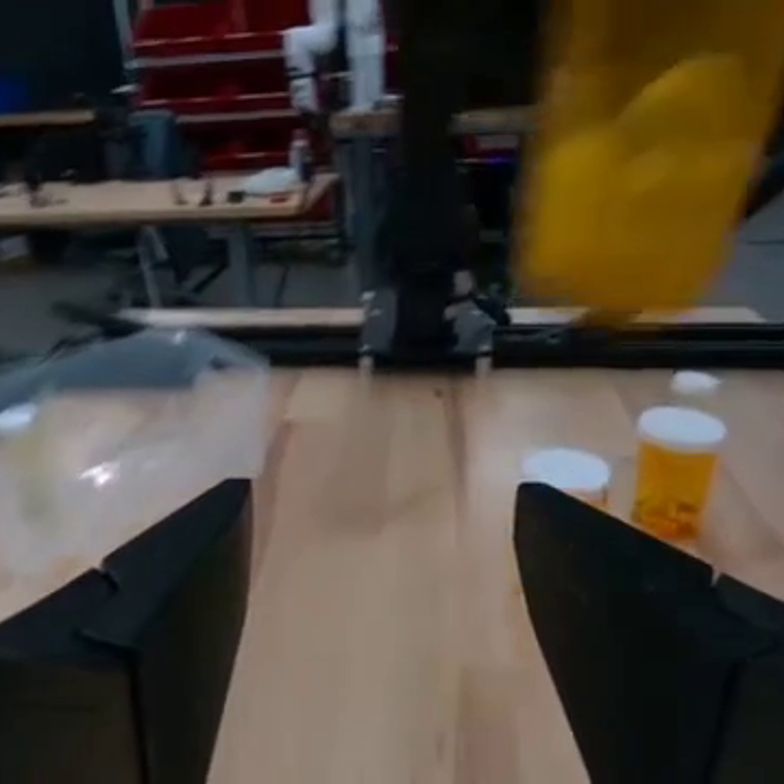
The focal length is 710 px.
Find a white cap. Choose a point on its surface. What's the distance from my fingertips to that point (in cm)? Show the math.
Where the fingertips would meet: pixel (398, 522), depth ≈ 11.0 cm
White cap: pixel (680, 427), depth ≈ 40.1 cm
Ahead = object depth − fingertip depth = 40.1 − 11.0 = 29.1 cm
Right of the fingertips ≈ 18.8 cm
Down from the fingertips ≈ -0.3 cm
Total distance = √(ahead² + right² + down²) = √(29.1² + 18.8² + (-0.3)²) = 34.6 cm
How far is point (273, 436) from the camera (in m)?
0.563
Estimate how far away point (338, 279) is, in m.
3.492
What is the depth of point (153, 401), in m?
0.633
